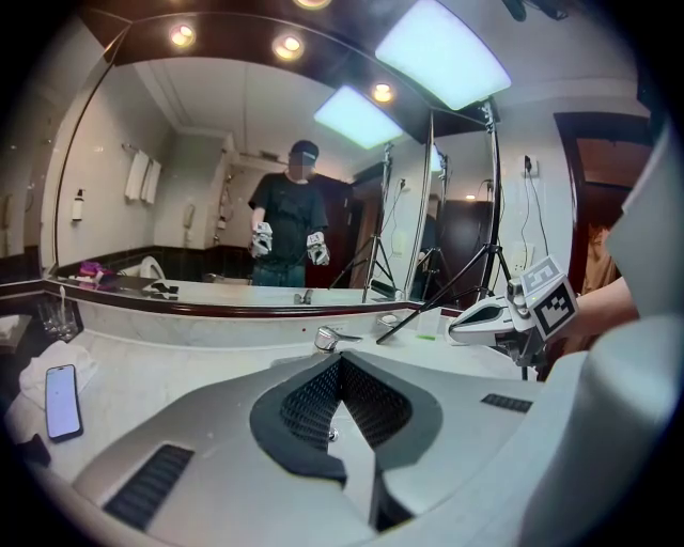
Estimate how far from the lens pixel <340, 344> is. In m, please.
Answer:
The depth is 0.519 m.
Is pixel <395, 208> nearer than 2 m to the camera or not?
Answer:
yes
